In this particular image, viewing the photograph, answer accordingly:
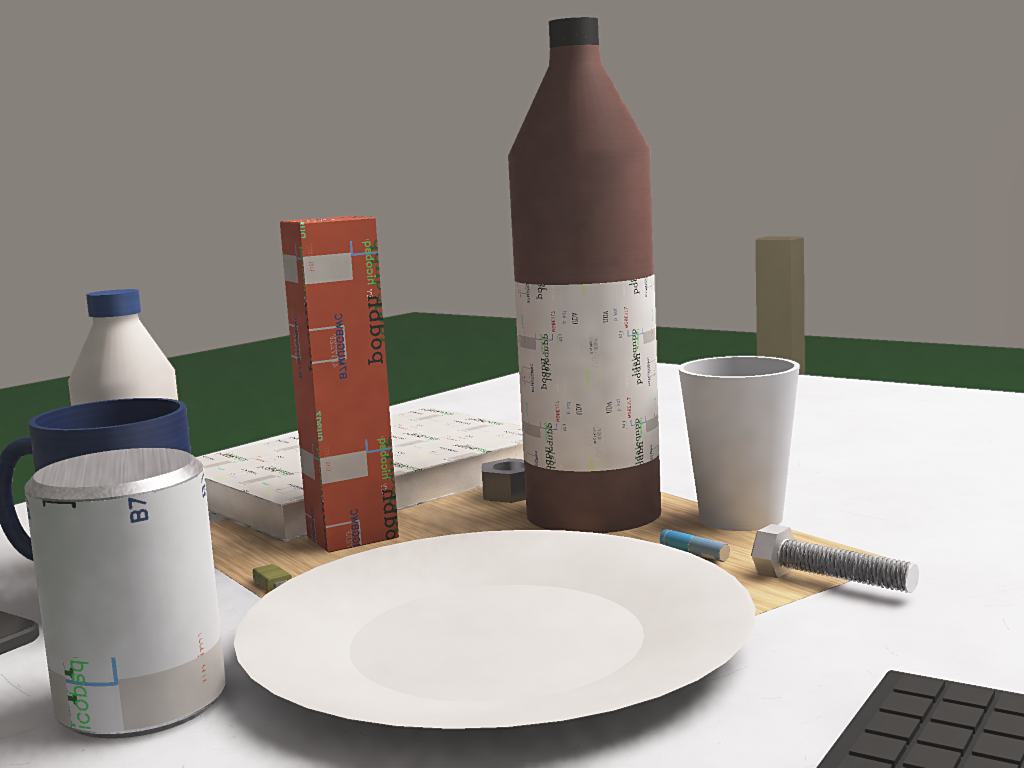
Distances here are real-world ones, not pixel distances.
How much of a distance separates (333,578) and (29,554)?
17.9 cm

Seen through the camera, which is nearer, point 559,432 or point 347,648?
point 347,648

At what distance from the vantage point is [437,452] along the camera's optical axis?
0.873 m

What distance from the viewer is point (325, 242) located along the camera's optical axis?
2.329ft

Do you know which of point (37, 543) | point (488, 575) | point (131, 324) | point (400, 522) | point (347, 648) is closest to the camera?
point (37, 543)

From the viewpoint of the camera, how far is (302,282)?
0.711 m

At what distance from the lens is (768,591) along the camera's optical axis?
0.637m

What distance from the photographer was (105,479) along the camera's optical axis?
0.501 m

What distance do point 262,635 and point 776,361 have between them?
1.209ft

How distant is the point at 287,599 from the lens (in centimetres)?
61.7

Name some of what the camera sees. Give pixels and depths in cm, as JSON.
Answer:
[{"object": "battery", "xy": [695, 545], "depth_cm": 69.3}, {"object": "can", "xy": [126, 590], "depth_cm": 49.6}]

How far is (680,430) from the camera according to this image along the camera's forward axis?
1.010 meters

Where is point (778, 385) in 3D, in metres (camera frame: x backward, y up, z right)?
(-0.715, -0.001, 0.158)

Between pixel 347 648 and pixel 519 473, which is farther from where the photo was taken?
pixel 519 473

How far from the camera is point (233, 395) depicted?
4730 millimetres

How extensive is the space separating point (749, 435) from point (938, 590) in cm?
14.4

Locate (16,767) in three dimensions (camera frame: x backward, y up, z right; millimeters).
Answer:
(-490, -156, -201)

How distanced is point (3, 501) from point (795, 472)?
0.522 m
